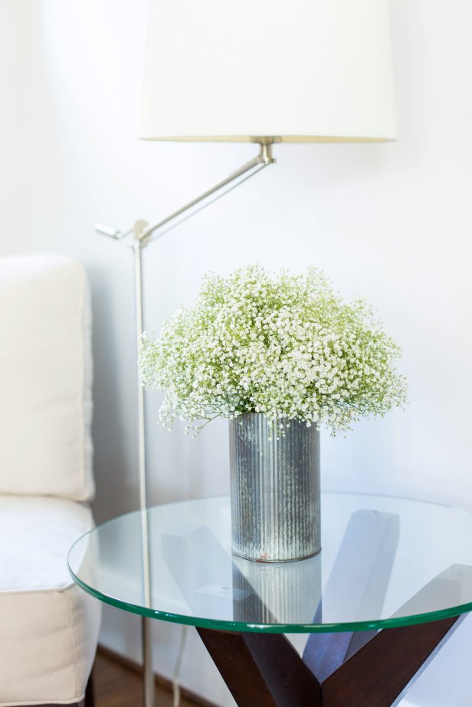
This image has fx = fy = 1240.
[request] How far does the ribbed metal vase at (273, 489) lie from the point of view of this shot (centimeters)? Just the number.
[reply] 151.4
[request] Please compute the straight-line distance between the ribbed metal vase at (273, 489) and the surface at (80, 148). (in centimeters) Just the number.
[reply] 115.5
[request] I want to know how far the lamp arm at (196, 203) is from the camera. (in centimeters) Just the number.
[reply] 191.6
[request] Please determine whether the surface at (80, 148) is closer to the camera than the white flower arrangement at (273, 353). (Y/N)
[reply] N
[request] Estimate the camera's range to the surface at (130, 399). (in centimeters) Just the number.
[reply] 237.1
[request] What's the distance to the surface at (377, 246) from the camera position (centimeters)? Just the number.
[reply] 185.1
